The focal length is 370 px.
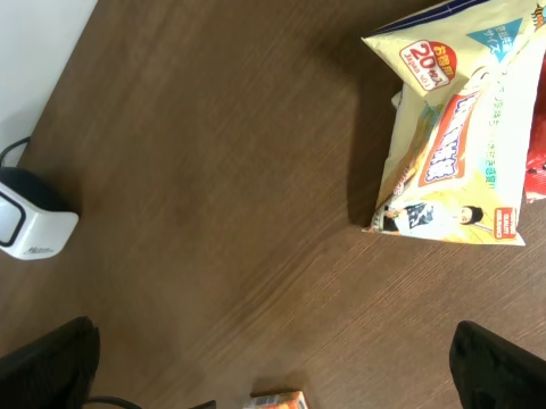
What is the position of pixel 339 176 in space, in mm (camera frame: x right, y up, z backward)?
(68, 29, -379)

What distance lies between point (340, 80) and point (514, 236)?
0.212 metres

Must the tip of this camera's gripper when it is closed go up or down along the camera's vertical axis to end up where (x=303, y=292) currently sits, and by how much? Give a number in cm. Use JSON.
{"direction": "down", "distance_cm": 6.3}

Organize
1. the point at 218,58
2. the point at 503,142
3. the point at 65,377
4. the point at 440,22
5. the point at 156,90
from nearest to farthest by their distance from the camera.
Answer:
the point at 65,377 → the point at 440,22 → the point at 503,142 → the point at 218,58 → the point at 156,90

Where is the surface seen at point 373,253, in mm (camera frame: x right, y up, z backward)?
(102, -50, -375)

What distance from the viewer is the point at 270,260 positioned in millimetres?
418

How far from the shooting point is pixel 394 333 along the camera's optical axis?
1.237 feet

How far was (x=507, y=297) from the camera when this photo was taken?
1.101ft

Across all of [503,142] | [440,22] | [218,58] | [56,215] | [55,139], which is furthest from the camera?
[55,139]

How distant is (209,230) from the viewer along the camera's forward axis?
44.2cm

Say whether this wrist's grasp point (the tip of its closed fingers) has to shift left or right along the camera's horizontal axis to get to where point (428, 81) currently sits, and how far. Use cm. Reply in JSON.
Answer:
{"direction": "right", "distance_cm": 11.2}

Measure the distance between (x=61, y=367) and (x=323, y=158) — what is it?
33.0 centimetres

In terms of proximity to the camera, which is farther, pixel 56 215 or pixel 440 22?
pixel 56 215

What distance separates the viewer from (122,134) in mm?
475

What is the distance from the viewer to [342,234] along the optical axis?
385 mm

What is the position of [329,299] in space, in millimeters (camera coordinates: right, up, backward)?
(61, -102, -398)

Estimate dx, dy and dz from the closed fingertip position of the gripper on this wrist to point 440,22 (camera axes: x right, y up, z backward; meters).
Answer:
(0.114, 0.158, -0.152)

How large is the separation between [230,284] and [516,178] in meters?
0.310

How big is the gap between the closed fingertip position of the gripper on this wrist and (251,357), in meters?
0.377

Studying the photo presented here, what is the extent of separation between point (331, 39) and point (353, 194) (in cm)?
15.8

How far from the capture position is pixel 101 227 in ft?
1.658

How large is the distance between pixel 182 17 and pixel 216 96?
0.102m

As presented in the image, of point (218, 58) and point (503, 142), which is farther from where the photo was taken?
point (218, 58)

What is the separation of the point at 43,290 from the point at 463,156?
0.596 meters

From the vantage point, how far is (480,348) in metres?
0.082

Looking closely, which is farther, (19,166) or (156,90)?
(19,166)

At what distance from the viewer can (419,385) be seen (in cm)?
37.4
